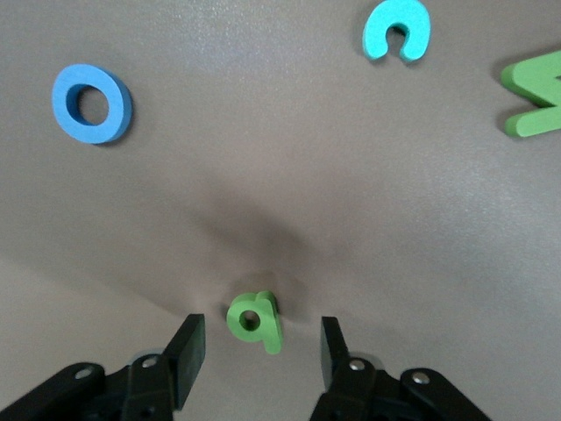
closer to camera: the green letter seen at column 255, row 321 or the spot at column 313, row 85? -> The spot at column 313, row 85 is nearer.
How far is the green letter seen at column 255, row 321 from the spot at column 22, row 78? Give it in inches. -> About 6.1 inches.
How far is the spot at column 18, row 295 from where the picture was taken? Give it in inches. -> The camera is 7.1 inches from the spot at column 18, row 295.
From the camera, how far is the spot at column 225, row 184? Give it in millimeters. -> Close to 156 millimeters.
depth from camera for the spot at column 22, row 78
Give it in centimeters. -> Its depth is about 14.8 centimeters.
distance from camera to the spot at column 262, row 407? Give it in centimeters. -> It's 19.2 centimeters away.
